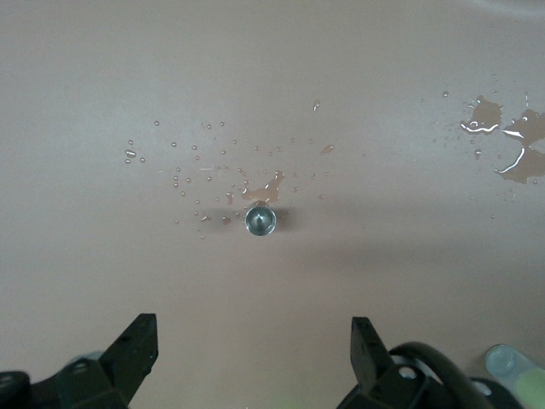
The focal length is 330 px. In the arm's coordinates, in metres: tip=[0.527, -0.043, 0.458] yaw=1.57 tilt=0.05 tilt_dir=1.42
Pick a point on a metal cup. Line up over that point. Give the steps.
Metal cup: at (260, 216)
Going straight down, the gripper lands at: (257, 226)
Gap right in the image ≈ 0.005 m
Gap up in the image ≈ 0.015 m
Image right, in the arm's axes = (cos(yaw), sin(yaw)) = (cos(1.57), sin(1.57)) = (0.001, 1.000)
Image up, in the arm's axes = (-sin(yaw), cos(yaw)) = (-1.000, 0.001)
Move = gap right × image right + gap up × image up = 0.005 × (0.001, 1.000) + 0.015 × (-1.000, 0.001) = (-0.015, 0.005) m
Target = tip + move = (0.527, -0.043) + (-0.015, 0.005) = (0.512, -0.038) m
Distance to move = √((-0.015)² + 0.005²) = 0.016 m
Already lined up (within 0.02 m)? 0.016 < 0.02, so yes
